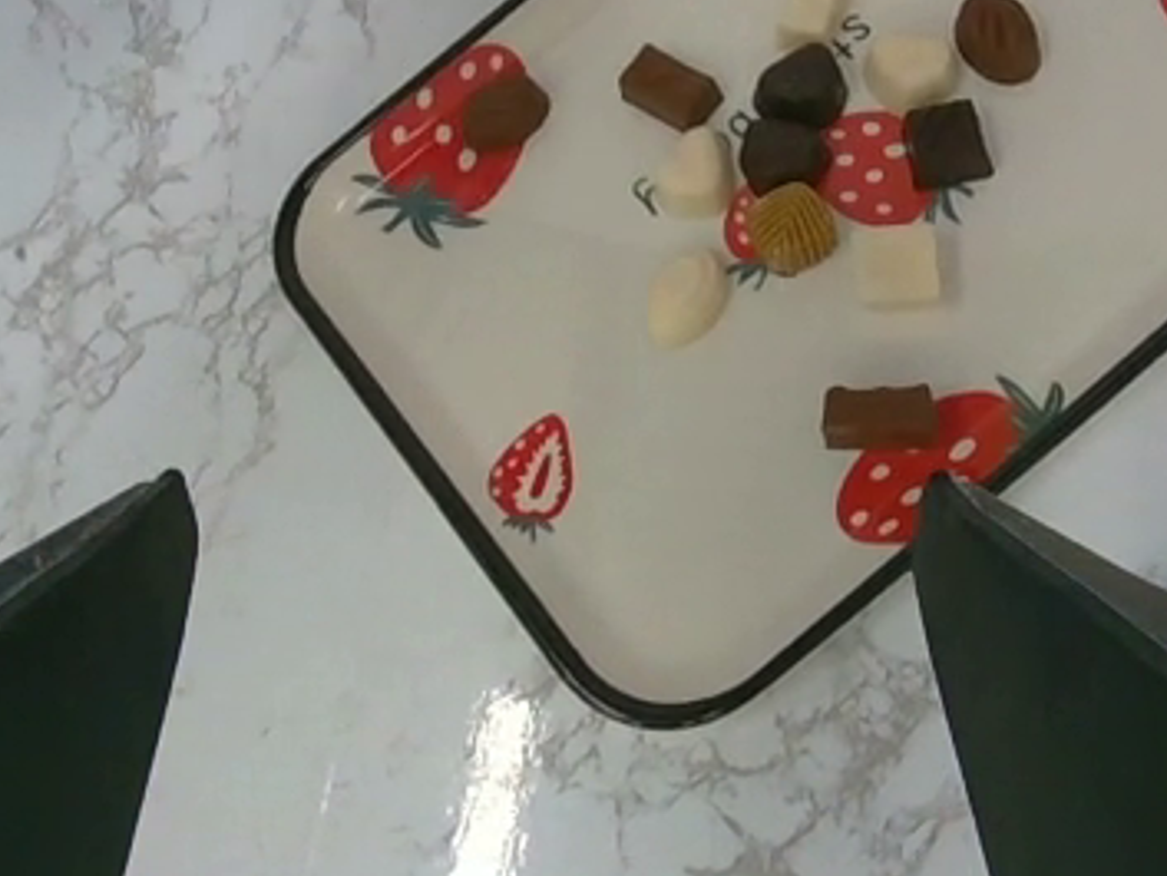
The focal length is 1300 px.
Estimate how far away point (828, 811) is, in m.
0.39
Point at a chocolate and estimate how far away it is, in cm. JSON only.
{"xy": [659, 84], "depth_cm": 47.9}
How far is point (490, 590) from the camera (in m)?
0.45
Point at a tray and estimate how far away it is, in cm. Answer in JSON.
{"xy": [652, 504], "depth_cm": 43.6}
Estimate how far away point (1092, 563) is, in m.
0.11
